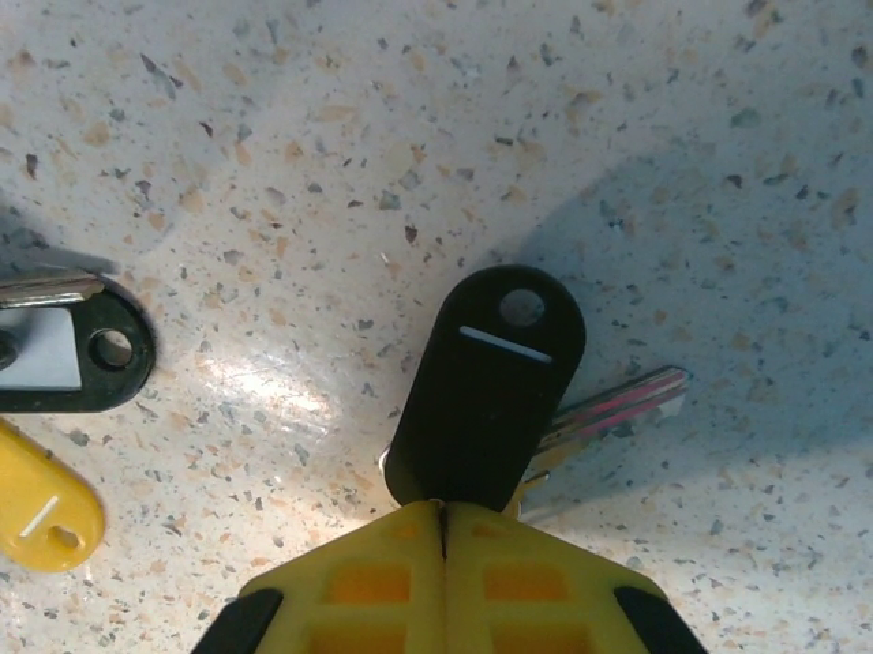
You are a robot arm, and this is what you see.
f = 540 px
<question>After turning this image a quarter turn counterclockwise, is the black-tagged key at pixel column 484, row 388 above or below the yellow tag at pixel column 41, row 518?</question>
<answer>Above</answer>
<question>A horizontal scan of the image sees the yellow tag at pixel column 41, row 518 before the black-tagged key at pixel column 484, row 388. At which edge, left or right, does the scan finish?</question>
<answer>Right</answer>
